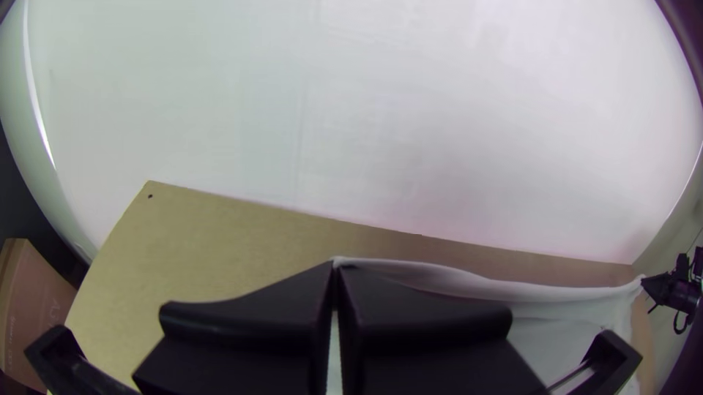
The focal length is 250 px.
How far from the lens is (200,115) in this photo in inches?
8.71

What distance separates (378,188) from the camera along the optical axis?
26.7 cm

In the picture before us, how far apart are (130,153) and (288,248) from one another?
257mm

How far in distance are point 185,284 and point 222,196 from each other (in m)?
0.118

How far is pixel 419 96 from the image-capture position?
19.6 cm

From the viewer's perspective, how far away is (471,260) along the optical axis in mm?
272

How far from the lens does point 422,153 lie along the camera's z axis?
0.767 feet

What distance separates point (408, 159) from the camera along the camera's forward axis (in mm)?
240

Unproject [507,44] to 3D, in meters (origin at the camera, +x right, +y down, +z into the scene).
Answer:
(0.147, -0.134, 0.148)

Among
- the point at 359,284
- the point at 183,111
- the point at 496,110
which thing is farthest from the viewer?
the point at 183,111

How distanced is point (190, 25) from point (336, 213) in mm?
254

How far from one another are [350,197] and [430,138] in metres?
0.107

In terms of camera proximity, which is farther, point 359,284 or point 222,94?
point 222,94

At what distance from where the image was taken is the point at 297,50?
0.178 metres

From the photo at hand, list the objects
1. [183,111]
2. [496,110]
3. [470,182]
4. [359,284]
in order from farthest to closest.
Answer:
[470,182]
[183,111]
[496,110]
[359,284]

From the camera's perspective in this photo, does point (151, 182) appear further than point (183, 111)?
Yes

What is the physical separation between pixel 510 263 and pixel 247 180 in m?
0.353

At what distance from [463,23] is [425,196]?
0.184 m

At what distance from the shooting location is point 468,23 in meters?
0.145

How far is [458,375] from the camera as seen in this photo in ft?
0.104

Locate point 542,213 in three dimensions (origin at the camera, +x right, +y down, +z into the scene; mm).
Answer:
(291, 18, 267)

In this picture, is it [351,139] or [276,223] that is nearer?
[351,139]

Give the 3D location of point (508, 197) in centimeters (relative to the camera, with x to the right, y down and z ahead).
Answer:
(21.1, -0.3, 25.8)
